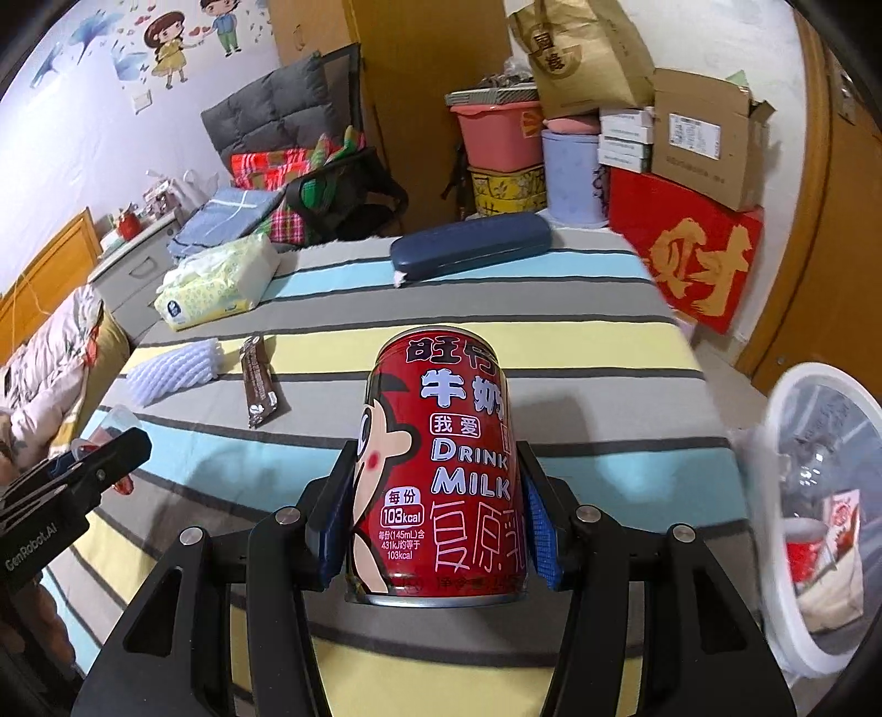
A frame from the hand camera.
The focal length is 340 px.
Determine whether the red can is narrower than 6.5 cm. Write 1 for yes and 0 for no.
1
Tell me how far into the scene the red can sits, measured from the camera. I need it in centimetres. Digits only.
7.1
